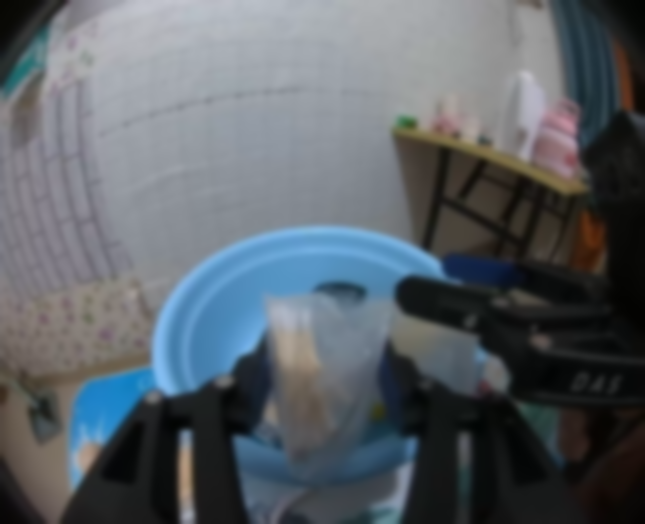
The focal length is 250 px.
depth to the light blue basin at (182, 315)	181mm
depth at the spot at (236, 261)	247mm
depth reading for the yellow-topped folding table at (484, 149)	447mm
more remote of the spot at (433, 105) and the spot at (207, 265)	the spot at (433, 105)
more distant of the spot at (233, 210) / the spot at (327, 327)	the spot at (233, 210)
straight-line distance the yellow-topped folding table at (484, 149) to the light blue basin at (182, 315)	653mm
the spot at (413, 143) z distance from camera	773mm
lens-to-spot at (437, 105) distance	718mm
